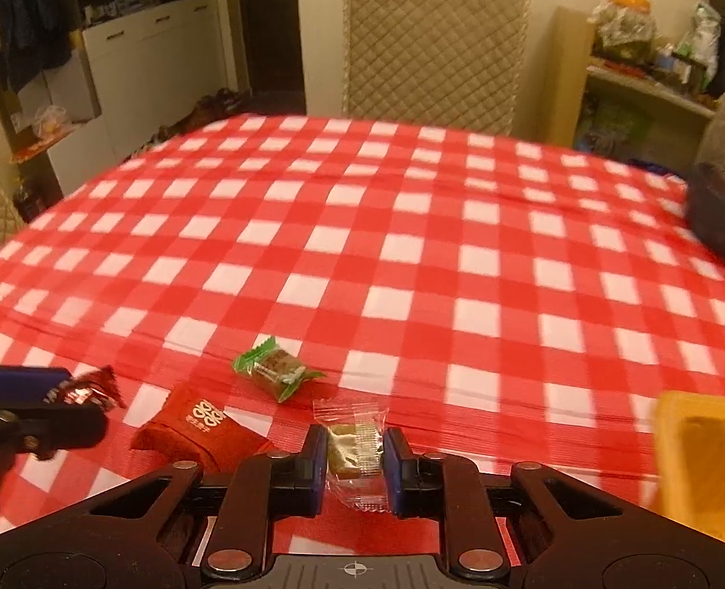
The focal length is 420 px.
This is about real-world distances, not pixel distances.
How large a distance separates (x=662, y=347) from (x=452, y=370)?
5.96 inches

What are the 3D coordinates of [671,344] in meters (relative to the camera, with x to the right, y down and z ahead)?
(0.209, 0.029, 0.233)

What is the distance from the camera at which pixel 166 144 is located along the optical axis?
1.553 feet

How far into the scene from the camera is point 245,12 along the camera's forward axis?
248.7cm

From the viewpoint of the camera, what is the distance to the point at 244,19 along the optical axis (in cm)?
252.1

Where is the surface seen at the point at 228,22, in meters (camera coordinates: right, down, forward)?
(-0.902, -1.906, 2.430)

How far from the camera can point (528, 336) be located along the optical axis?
0.788 feet

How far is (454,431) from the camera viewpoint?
0.20 metres

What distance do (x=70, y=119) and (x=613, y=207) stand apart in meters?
2.32

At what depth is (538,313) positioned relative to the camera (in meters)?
0.25

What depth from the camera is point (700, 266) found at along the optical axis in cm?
29.5

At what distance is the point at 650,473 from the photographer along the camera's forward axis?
0.17 meters

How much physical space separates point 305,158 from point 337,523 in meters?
0.34

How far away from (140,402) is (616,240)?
1.198ft

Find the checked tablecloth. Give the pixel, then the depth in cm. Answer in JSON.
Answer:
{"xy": [413, 236], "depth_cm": 31.0}

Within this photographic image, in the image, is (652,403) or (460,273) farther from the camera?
(460,273)

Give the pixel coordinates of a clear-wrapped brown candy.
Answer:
(356, 448)

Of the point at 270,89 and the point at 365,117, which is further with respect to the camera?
the point at 270,89

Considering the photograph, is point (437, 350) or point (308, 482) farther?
point (437, 350)
